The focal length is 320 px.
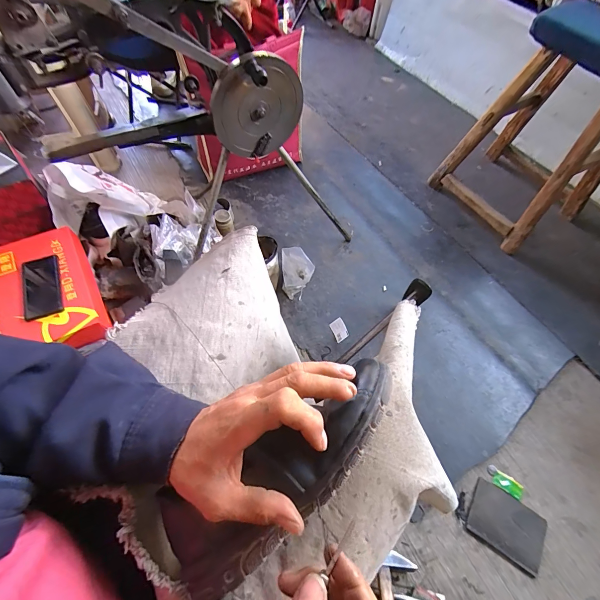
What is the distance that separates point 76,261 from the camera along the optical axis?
2.465ft

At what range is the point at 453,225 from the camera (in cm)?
97.6

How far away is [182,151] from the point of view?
3.427ft

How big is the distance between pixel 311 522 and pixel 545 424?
72.0cm

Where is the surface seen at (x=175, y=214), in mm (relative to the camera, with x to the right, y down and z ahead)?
(-310, -213, 793)

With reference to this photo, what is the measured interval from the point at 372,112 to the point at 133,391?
1.292 meters

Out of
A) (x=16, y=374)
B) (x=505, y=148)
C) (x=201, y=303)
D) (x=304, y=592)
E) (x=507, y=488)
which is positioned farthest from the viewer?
(x=505, y=148)

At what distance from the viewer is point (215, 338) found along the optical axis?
36.6 cm

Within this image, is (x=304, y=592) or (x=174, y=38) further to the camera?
(x=174, y=38)

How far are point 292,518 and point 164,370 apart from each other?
0.664 ft

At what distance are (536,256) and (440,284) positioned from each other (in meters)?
0.315

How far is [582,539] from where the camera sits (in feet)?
2.077

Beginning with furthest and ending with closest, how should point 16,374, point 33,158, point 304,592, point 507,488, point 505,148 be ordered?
point 505,148, point 33,158, point 507,488, point 16,374, point 304,592

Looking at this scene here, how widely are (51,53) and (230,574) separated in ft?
1.947

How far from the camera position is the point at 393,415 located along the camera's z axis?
32.4cm

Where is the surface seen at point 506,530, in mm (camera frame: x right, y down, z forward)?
(413, 460, 636)

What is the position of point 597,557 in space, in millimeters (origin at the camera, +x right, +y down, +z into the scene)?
(581, 502, 621)

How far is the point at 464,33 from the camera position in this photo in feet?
3.661

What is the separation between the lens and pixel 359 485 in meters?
0.295

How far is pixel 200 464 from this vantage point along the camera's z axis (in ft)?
0.753

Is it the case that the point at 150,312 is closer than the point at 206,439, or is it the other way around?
the point at 206,439

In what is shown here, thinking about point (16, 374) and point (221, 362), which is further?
point (221, 362)

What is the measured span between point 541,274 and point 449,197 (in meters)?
0.359
